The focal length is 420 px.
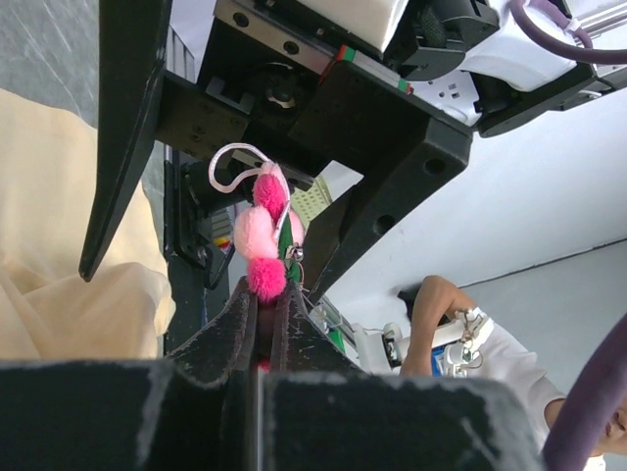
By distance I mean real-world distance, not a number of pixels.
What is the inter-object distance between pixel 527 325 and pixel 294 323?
7.852ft

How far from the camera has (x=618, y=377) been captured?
7.6cm

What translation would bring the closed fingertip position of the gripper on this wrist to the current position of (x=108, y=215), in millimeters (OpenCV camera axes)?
(-68, -26, 15)

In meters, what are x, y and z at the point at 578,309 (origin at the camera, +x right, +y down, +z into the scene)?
(1.306, 0.366, 2.140)

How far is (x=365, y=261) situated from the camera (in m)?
1.965

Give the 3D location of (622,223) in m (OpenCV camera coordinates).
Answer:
(1.418, -0.056, 2.003)

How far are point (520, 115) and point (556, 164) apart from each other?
124.3 cm

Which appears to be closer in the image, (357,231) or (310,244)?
(357,231)

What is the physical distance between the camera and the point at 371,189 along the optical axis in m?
0.177

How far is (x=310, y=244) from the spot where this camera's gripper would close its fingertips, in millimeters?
65

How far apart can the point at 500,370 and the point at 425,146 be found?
3.851 ft

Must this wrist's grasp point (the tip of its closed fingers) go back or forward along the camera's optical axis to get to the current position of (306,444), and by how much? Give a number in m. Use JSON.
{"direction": "back", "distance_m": 0.118}

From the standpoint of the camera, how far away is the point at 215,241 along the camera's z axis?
513mm

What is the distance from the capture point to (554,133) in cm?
136.9

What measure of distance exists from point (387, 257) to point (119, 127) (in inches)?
73.31

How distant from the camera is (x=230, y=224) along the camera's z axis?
528mm

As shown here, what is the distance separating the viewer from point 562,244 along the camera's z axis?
211.8 cm

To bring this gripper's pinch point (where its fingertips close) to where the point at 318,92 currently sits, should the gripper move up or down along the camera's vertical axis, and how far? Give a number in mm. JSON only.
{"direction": "up", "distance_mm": 73}

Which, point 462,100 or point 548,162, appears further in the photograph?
point 548,162

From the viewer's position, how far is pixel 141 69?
0.143m

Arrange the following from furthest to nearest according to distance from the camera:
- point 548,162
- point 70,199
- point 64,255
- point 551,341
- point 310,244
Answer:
point 551,341 → point 548,162 → point 70,199 → point 64,255 → point 310,244

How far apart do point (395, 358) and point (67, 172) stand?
37.17 inches

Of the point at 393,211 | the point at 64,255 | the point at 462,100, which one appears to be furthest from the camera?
the point at 462,100

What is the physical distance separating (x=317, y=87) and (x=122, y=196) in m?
0.090

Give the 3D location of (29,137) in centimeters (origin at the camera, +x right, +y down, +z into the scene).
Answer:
(-19.9, -6.9, 28.5)

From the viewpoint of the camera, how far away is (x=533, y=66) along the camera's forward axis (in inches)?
15.21

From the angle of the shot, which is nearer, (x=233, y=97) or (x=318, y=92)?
(x=318, y=92)
